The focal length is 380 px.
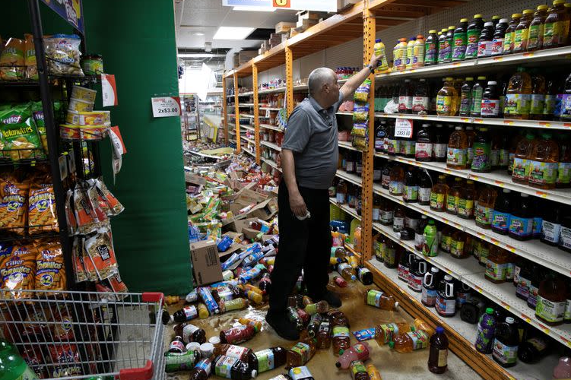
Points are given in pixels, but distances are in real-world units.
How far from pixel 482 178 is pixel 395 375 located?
1476 millimetres

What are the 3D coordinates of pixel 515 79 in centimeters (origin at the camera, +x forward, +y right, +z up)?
(240, 144, 70)

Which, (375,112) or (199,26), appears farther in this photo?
(199,26)

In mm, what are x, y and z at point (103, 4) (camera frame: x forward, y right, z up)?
(3140, -1476, 1504)

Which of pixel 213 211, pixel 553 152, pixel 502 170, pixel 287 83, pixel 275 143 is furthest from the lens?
pixel 275 143

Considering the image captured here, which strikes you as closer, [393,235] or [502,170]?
[502,170]

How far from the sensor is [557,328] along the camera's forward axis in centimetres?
214

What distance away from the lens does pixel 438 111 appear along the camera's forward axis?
3000 mm

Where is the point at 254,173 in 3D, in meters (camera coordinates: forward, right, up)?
(9.26, -0.75, 0.39)

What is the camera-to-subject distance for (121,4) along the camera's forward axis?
3.17m

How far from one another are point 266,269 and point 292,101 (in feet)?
11.0

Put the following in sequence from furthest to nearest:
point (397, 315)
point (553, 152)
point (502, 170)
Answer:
point (397, 315) > point (502, 170) > point (553, 152)

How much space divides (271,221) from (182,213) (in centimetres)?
236

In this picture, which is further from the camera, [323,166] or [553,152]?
[323,166]

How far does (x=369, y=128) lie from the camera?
12.8 feet

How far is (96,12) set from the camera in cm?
314

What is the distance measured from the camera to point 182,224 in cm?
364

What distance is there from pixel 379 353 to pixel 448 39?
2422 mm

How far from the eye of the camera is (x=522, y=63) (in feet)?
8.06

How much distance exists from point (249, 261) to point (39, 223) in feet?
7.98

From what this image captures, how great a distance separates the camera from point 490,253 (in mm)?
2808

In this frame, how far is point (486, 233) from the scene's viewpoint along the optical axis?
2643 millimetres

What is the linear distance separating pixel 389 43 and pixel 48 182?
3.85m
